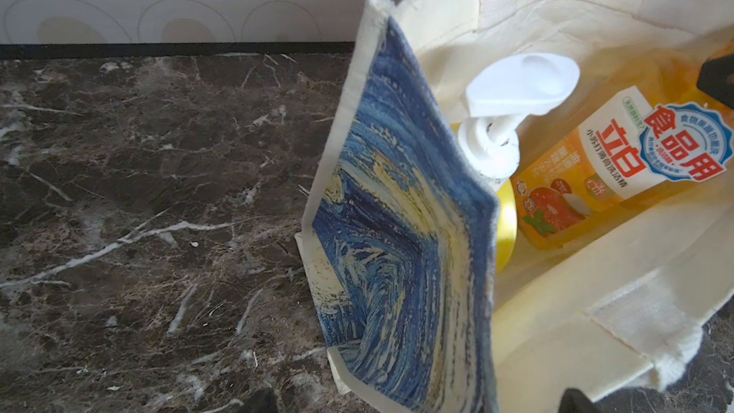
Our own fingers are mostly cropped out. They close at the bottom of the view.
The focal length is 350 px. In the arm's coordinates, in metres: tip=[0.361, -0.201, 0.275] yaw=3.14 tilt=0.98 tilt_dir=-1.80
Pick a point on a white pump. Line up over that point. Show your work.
White pump: pixel (526, 84)
Going straight down, the gripper lands at: (326, 405)
Error right in the image ≈ 0.035 m
Error up in the image ≈ 0.100 m
Image right, in the arm's axes = (cos(yaw), sin(yaw)) = (cos(3.14), sin(3.14)) = (-1.000, 0.002)
Image up, in the arm's axes = (-sin(yaw), cos(yaw)) = (-0.002, -1.000)
Move = error right · image right + error up · image up = 0.035 · (-1.000, 0.002) + 0.100 · (-0.002, -1.000) = (-0.035, -0.100) m
Goal = tip + move = (0.361, -0.201) + (-0.035, -0.100) = (0.326, -0.301) m
Length of the move = √((-0.035)² + (-0.100)²) = 0.106 m
Lined up already (within 0.02 m)? 0.106 ≥ 0.02, so no
